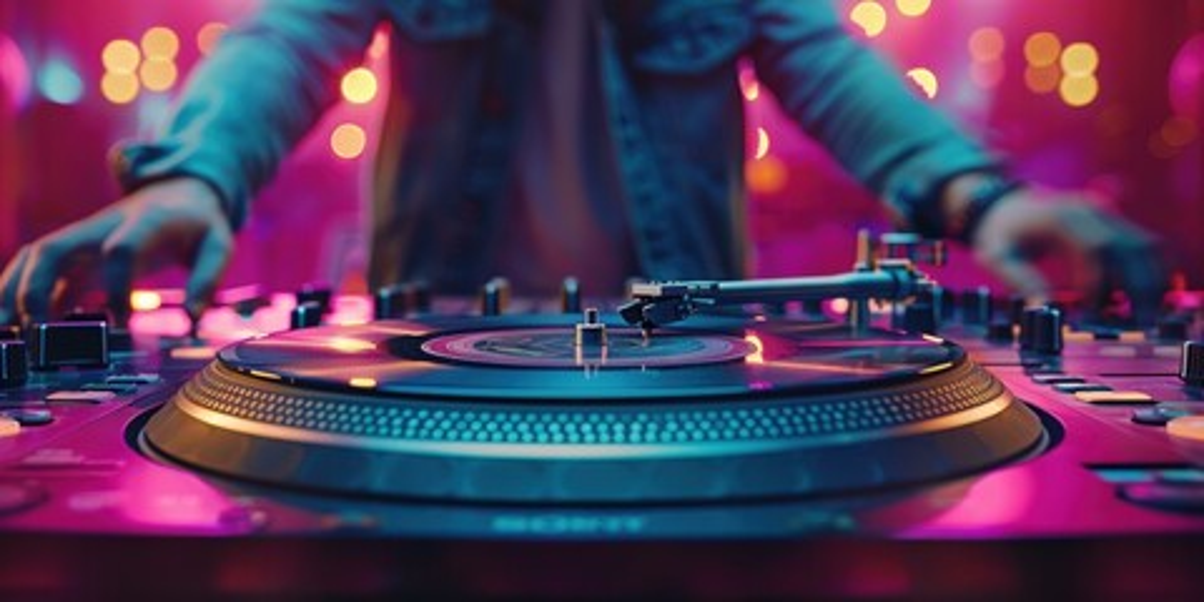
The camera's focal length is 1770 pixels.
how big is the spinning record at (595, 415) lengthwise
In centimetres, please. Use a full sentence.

Taking its longest dimension, the spinning record at (595, 415) measures about 28cm.

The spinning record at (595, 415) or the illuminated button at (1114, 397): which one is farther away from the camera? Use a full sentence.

Given the spinning record at (595, 415) and the illuminated button at (1114, 397), the farther one from the lens is the illuminated button.

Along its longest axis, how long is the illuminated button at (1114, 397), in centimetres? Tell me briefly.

The length of the illuminated button at (1114, 397) is about 3cm.

